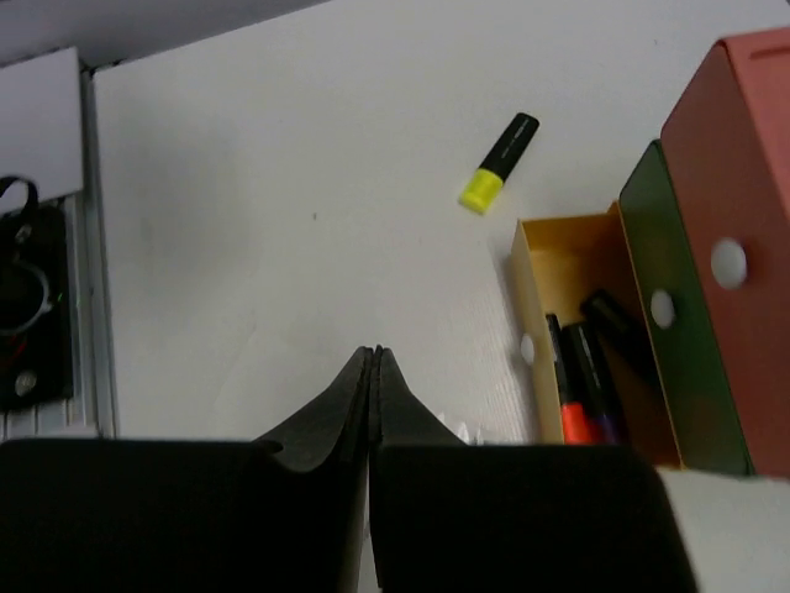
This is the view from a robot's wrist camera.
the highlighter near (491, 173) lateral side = right
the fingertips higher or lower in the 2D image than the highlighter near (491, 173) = lower
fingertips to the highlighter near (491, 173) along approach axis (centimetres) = 27.5
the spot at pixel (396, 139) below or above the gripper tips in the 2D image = above
